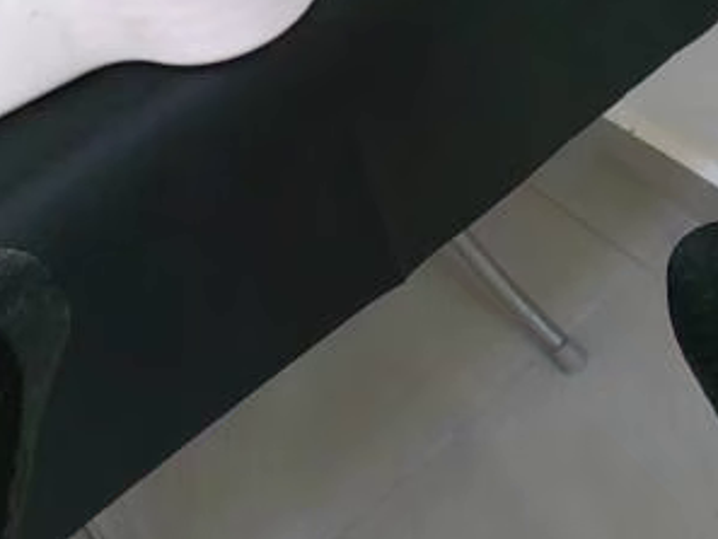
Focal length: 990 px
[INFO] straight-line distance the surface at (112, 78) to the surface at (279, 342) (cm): 11.0
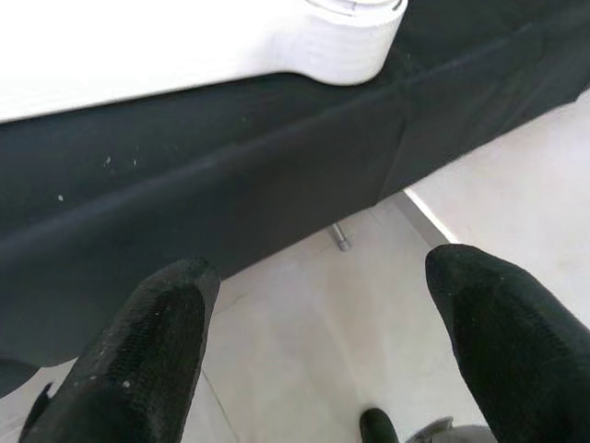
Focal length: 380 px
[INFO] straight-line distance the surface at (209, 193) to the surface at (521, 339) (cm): 20.9
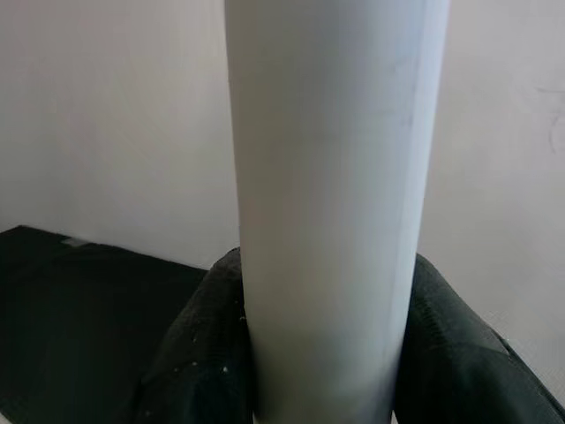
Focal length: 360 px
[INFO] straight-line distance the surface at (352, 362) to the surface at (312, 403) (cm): 1.1
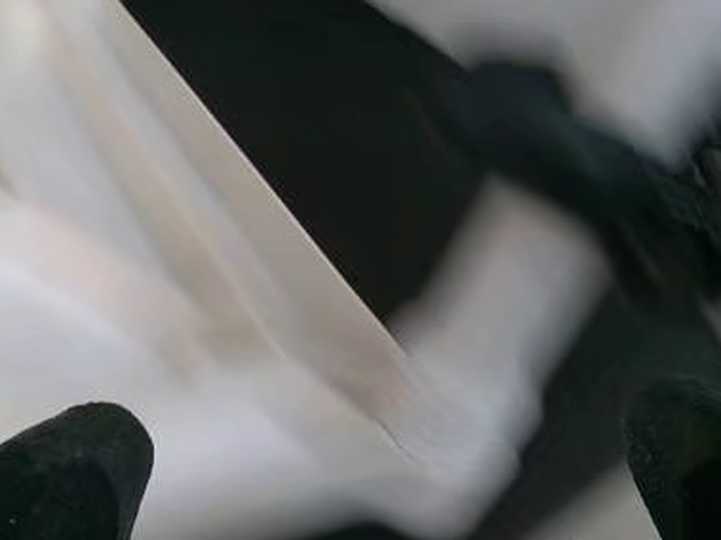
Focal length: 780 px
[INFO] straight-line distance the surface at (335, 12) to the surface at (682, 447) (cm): 76.6
